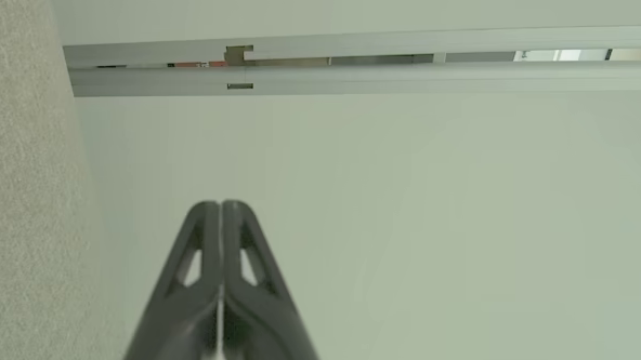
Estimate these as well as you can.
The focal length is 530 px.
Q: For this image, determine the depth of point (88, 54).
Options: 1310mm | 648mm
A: 648mm
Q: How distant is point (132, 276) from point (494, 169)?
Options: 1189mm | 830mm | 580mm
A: 580mm
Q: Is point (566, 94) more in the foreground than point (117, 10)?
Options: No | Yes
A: No
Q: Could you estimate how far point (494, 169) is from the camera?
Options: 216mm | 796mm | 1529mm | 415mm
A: 796mm
